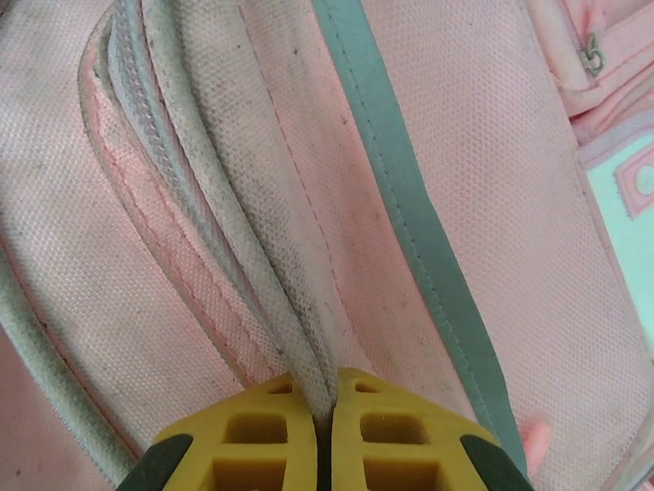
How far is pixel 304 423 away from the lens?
0.222 feet

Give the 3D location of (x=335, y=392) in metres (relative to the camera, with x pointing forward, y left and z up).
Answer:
(0.077, -0.001, -0.029)

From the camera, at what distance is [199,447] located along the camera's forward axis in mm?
61

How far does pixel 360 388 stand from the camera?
8.2 centimetres

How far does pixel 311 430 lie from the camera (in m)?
0.07

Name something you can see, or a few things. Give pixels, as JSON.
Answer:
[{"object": "pink backpack", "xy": [429, 153]}]

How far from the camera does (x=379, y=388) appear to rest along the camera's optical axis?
81 millimetres

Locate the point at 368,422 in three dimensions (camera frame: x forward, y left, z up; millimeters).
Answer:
(72, -7, -32)

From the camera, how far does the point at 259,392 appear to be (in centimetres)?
7.9

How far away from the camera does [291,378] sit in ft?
0.28

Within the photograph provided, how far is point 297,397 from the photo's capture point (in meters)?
0.08
